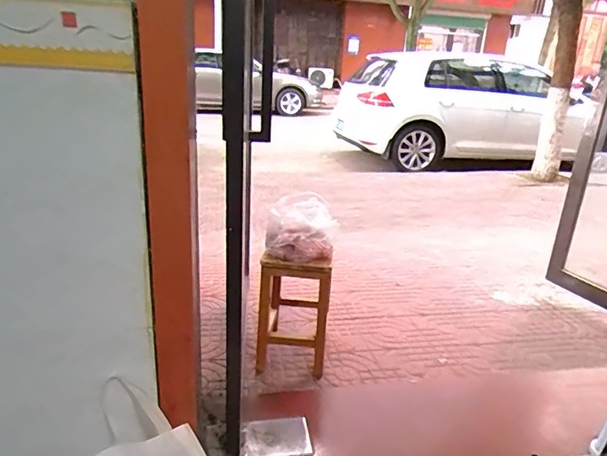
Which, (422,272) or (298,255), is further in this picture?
(422,272)

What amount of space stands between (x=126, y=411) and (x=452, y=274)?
1737mm

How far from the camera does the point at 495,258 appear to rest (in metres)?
2.439

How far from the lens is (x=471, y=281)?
85.02 inches

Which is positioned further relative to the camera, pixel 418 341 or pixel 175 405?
pixel 418 341

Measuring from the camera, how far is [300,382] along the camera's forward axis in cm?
137.8

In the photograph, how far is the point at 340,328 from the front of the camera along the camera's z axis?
67.38 inches

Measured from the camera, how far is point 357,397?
127.4 cm

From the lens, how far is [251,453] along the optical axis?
3.570 ft

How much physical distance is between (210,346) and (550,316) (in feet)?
4.504

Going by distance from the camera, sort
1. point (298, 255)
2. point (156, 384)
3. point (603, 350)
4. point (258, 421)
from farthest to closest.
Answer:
1. point (603, 350)
2. point (298, 255)
3. point (258, 421)
4. point (156, 384)

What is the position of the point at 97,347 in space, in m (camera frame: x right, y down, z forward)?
(-0.386, 0.223, 0.850)

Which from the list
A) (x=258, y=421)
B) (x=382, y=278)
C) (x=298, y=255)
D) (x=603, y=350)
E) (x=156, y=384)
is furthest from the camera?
(x=382, y=278)

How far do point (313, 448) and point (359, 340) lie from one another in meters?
0.578

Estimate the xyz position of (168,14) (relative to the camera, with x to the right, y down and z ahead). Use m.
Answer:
(-0.243, -0.383, 0.817)

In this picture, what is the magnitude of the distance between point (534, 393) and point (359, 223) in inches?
66.27

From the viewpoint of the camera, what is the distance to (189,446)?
79.1 cm

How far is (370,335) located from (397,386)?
14.43 inches

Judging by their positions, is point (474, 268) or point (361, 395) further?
point (474, 268)

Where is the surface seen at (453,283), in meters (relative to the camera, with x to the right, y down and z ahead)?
(0.703, 0.260, 2.124)

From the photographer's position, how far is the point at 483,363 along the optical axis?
1522 mm

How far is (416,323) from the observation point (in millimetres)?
1775

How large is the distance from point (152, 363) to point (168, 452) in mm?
166
